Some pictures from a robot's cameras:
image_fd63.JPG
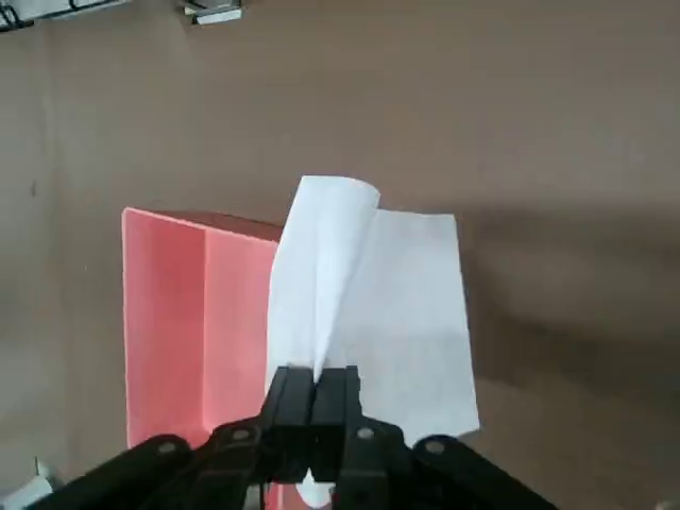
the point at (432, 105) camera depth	0.34 m
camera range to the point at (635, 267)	0.27 m
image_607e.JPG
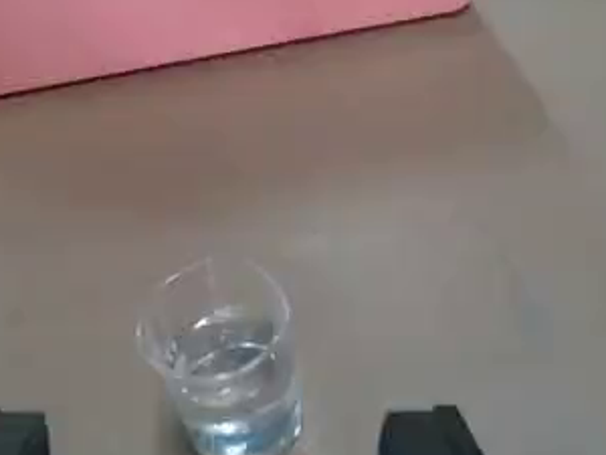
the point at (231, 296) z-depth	0.27 m
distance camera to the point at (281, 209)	0.30 m
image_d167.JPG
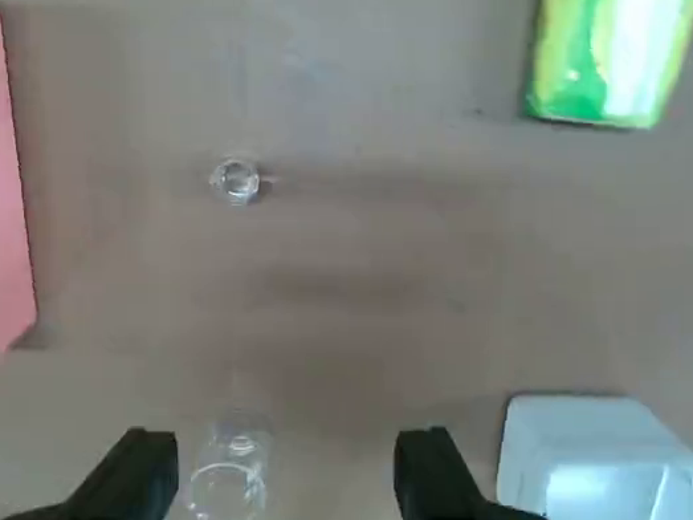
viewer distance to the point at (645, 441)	0.47 m
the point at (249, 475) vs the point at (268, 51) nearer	the point at (268, 51)
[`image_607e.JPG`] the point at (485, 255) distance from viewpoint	0.27 m
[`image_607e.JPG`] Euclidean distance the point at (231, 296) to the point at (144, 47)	0.17 m
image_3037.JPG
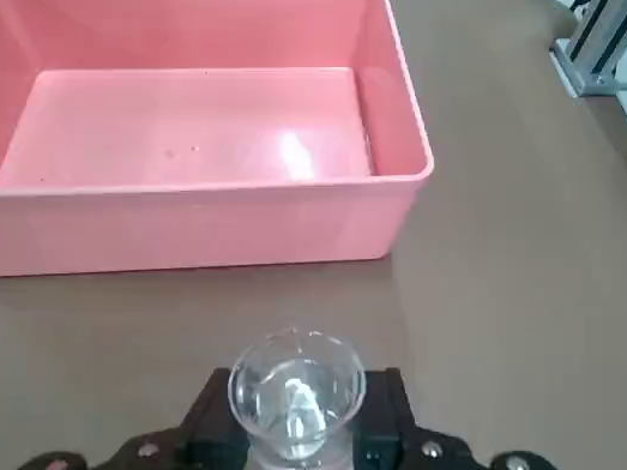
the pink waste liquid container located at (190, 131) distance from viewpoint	0.41 m
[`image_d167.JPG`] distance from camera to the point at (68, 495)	0.59 m
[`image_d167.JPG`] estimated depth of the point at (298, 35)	0.45 m
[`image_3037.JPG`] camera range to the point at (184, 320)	0.32 m
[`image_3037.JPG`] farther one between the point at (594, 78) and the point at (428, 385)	the point at (594, 78)
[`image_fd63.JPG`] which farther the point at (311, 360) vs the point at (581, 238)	the point at (581, 238)
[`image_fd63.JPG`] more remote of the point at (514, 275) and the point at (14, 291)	the point at (14, 291)
